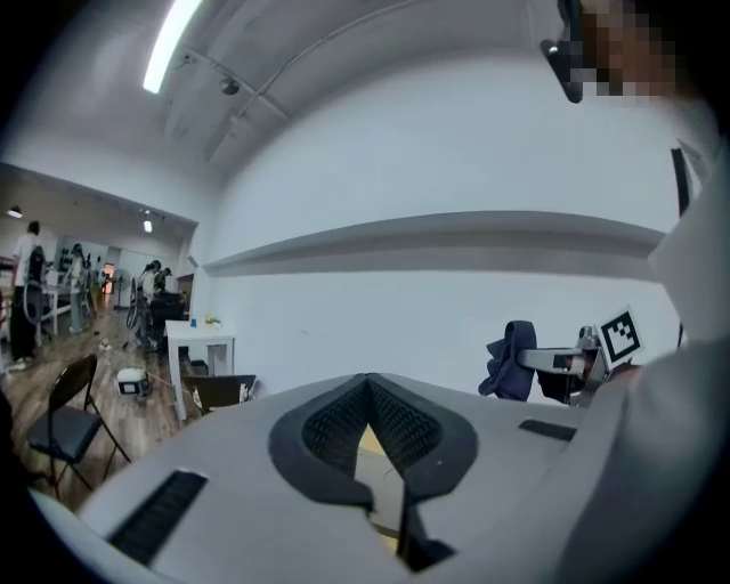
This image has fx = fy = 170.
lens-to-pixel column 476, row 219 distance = 48 cm
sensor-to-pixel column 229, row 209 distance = 144 cm
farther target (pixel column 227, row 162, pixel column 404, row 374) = Pixel column 227, row 162
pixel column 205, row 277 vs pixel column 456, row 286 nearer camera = Pixel column 456, row 286
